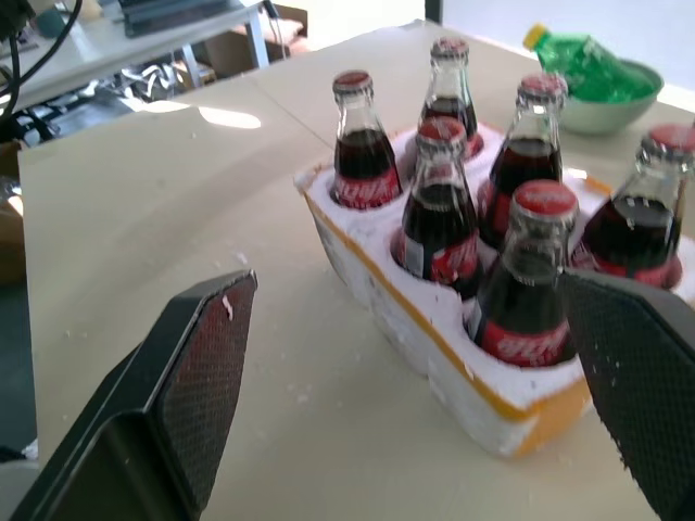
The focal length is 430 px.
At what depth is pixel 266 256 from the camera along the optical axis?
0.45 m

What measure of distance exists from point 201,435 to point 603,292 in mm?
78

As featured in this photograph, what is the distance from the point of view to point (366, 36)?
2.832ft

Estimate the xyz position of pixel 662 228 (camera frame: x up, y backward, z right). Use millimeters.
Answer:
(17, -229, 172)

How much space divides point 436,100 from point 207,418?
321mm

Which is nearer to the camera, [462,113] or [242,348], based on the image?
[242,348]

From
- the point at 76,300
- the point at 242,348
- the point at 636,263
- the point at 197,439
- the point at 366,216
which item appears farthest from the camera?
the point at 76,300

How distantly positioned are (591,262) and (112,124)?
2.456ft

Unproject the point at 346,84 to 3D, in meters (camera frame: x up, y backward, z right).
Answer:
(0.122, -0.295, 0.003)

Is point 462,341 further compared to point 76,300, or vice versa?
point 76,300

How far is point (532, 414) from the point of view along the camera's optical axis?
0.21 m

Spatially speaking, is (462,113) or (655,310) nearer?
(655,310)

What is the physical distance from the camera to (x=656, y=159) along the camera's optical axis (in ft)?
0.69

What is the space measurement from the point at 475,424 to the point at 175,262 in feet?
1.12

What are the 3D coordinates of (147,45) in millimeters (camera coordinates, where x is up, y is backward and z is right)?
(582, -1145, -527)

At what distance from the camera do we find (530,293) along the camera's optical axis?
0.679ft

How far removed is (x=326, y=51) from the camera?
828mm

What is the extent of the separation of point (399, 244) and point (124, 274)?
1.050ft

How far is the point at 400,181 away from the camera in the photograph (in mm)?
352

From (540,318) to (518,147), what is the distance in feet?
0.40

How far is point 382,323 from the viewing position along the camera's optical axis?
0.34m

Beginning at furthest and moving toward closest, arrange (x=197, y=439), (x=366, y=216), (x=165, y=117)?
(x=165, y=117) → (x=366, y=216) → (x=197, y=439)

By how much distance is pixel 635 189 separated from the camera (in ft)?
0.73
